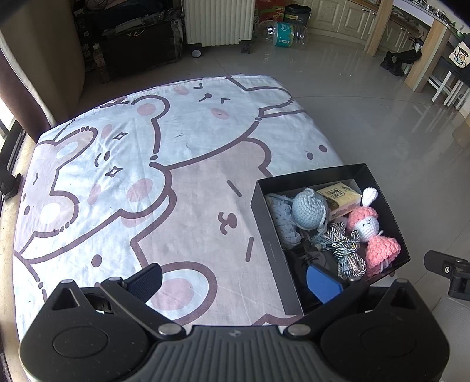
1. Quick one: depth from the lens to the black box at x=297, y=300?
Around 22.2 centimeters
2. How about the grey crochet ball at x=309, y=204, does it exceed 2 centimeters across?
Yep
